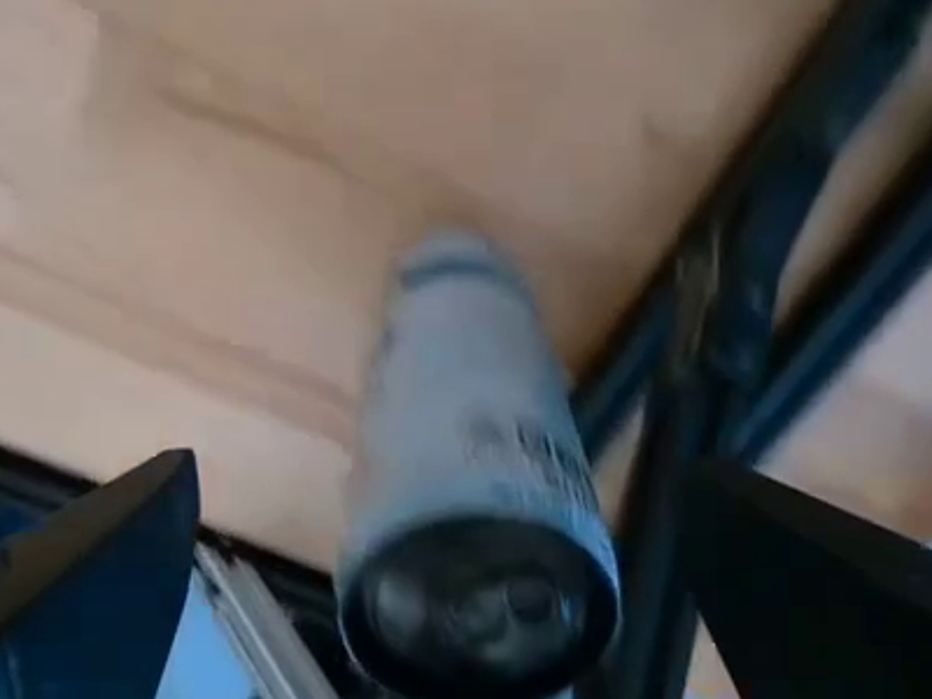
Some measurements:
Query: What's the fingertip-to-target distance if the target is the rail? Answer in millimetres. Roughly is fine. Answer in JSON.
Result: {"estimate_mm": 168}
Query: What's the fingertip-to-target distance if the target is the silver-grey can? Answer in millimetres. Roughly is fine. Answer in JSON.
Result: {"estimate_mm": 36}
